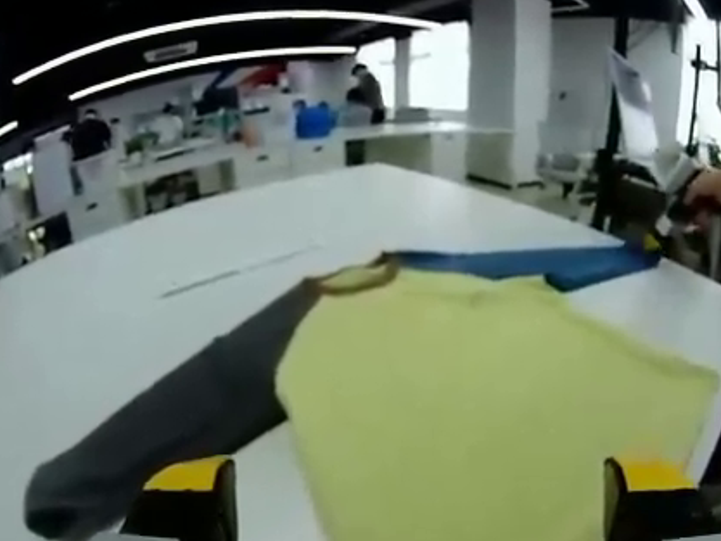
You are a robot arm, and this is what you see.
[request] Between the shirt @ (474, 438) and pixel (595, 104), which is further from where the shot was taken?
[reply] Pixel (595, 104).
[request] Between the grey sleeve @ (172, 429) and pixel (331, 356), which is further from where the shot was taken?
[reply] Pixel (331, 356).
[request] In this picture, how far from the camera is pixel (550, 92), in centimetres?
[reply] ~406.4 centimetres.
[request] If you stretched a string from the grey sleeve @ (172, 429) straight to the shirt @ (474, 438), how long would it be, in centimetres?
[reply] ~24.3 centimetres.
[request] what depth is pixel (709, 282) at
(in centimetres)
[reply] ~40.4 centimetres.
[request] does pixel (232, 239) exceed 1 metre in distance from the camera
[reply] No.
